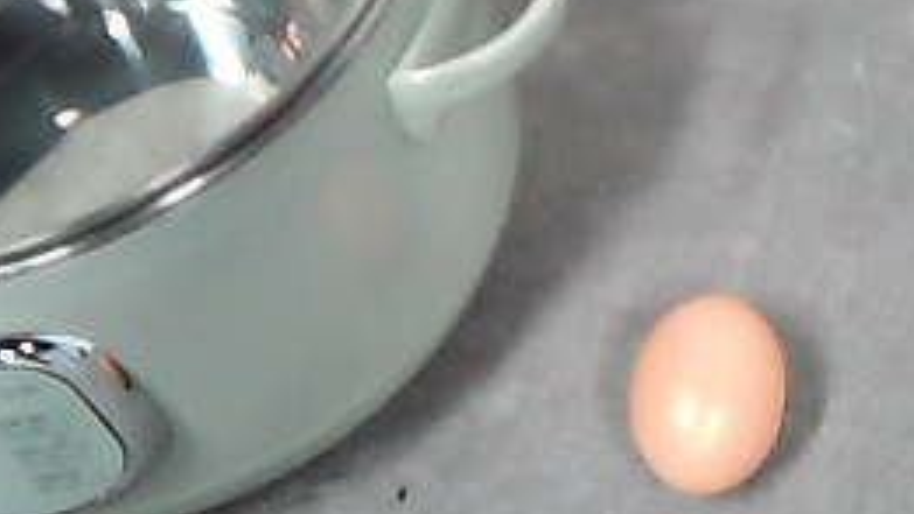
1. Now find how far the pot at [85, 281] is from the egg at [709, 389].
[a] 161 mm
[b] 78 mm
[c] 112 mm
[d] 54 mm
[a] 161 mm
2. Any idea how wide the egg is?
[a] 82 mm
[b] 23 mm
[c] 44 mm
[c] 44 mm
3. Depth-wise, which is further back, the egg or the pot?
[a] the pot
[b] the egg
[b] the egg
